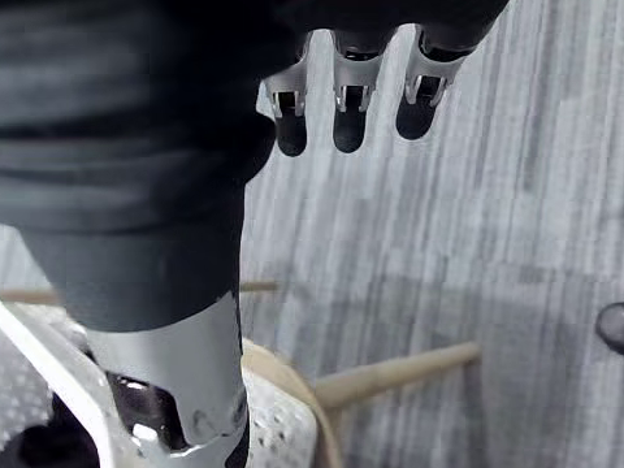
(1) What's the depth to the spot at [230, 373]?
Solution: 90 mm
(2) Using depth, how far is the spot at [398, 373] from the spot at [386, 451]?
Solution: 258 mm
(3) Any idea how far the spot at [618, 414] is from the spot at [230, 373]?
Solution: 592 mm
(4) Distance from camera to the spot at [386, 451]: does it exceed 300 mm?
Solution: Yes
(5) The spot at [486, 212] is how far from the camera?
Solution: 623 mm
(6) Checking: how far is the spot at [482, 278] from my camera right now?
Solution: 606 mm
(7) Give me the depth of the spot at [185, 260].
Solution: 67 mm
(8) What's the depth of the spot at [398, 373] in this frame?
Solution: 457 mm
